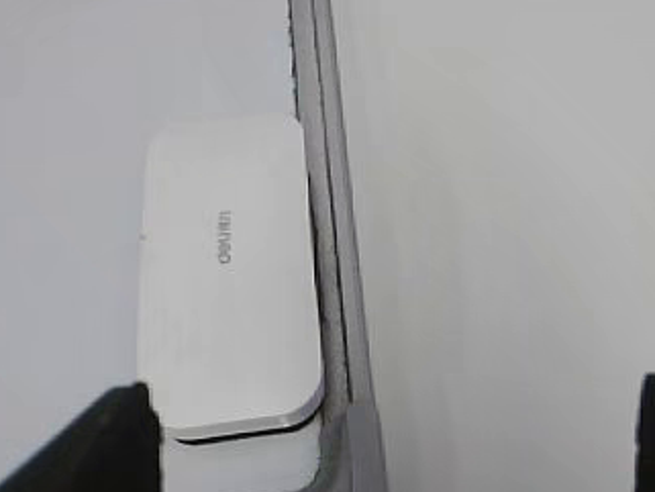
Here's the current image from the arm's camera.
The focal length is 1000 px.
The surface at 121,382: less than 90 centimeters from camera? yes
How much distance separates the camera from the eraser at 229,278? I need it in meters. 0.371 meters, roughly.
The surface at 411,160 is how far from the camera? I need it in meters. Depth: 0.412 meters.
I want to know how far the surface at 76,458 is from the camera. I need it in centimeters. Somewhere near 9.9 centimeters.
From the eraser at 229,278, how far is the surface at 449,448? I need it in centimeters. Just about 10.2 centimeters.
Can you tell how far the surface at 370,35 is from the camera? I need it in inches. The surface at 370,35 sits about 18.0 inches away.
